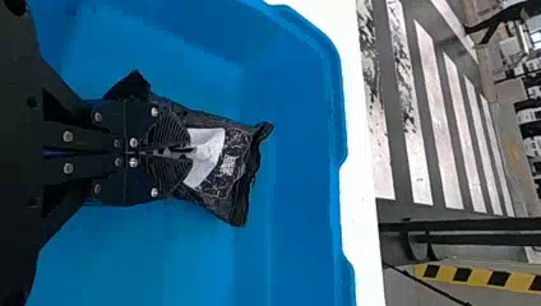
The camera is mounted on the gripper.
**Question:** Give me the range from the camera to the surface at 407,292.
A) 0.8 m B) 1.8 m
**Answer:** B)

**Question:** How far from the camera would you say the surface at 525,277 is?
A) 1.6 m B) 0.7 m
**Answer:** A)

**Question:** how far is the surface at 407,292 from the surface at 525,277 in real life
A) 0.6 m B) 0.5 m C) 0.3 m D) 0.9 m
**Answer:** A)

